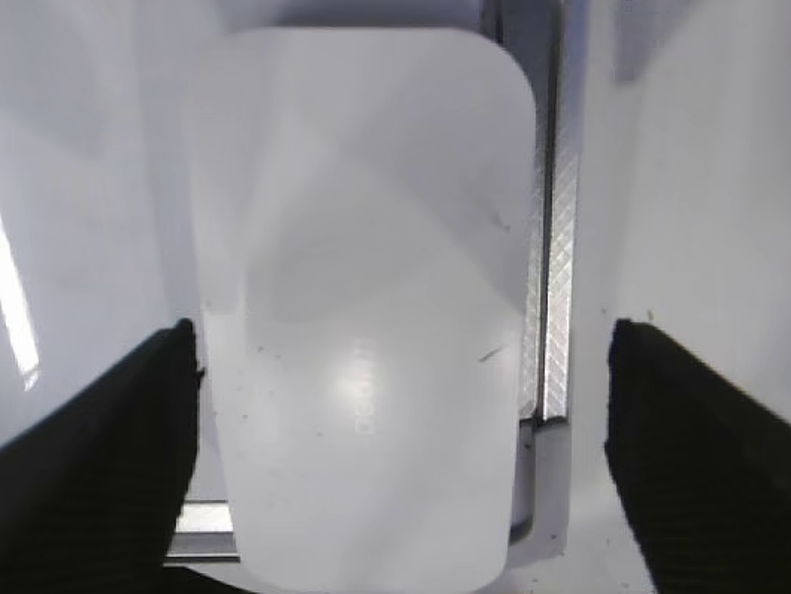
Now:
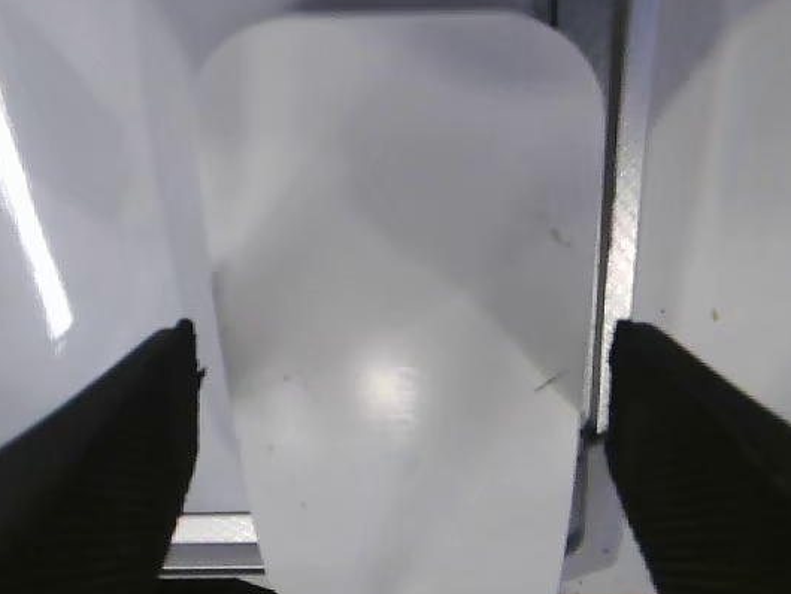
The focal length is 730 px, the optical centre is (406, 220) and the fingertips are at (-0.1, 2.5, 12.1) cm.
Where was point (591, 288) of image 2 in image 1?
[528, 275]
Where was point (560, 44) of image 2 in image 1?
[503, 60]
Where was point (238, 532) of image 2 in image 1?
[211, 520]
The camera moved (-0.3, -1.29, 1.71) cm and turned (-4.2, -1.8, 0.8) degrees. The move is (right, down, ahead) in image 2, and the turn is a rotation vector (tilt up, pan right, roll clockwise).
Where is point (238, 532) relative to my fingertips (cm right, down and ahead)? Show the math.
Match in image 1: (211, 520)
Lens distortion: small
Without the rotation = (211, 520) rotated by (4.2, 1.8, -0.8) degrees = (244, 460)
Parallax in y = 460 - 532 = -72 px
Pixels from centre = 460 - 220 = 240 px
Depth = (focal length * move down - pixels from centre * move ahead) / parallax = (730 * (-1.29) - 240 * 1.71) / (-72) = (-941.7 - 410.4) / (-72) = -1352.1 / (-72) = 18.8 cm
Right of the camera = (x - centre x) * depth / focal length = (238 - 406) * 18.8 / 730 = -4.3 cm
Down from the camera = (y - centre y) * depth / focal length = (532 - 220) * 18.8 / 730 = 8.0 cm
From the fingertips = (right, down, depth) - fingertips = (-4.3, 8.0, 18.8) - (-0.1, 2.5, 12.1) = (-4.2, 5.5, 6.7) cm
Is that point where the fingertips would close? no
